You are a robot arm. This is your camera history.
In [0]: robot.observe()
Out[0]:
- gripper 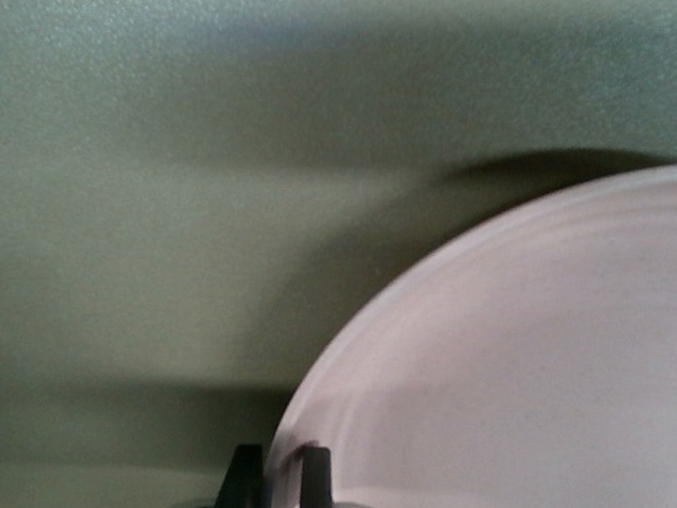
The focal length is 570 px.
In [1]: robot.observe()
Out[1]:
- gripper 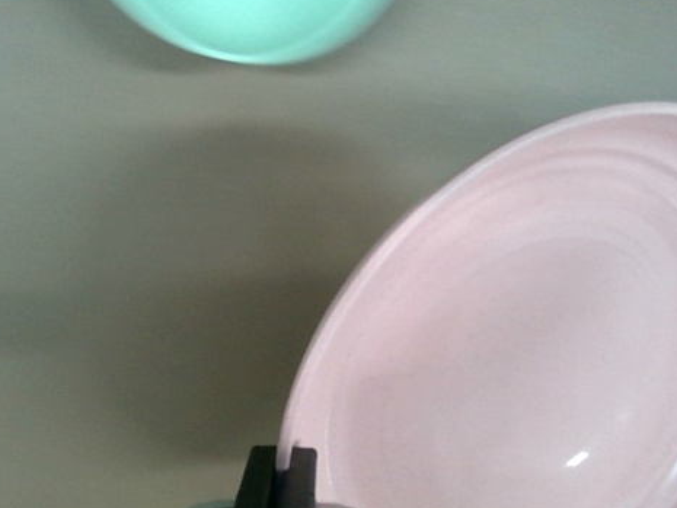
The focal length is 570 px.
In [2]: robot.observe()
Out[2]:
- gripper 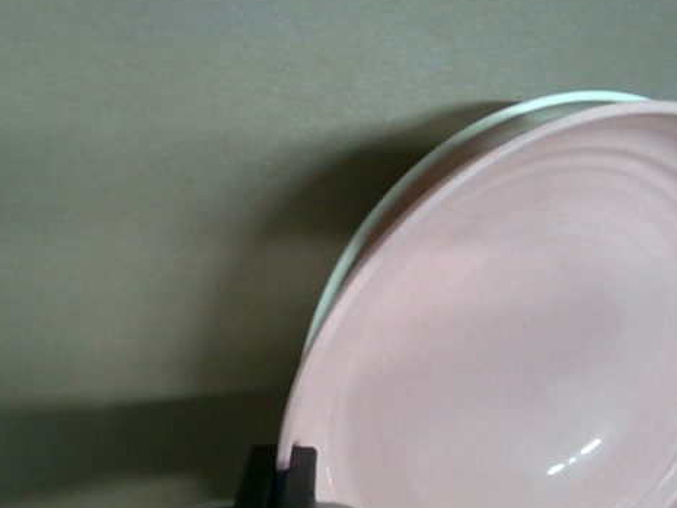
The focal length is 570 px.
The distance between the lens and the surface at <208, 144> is 0.164 meters.
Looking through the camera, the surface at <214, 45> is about 0.159 meters away.
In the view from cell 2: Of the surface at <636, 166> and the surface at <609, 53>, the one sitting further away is the surface at <609, 53>.
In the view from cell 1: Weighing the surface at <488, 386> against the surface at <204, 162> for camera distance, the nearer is the surface at <488, 386>.
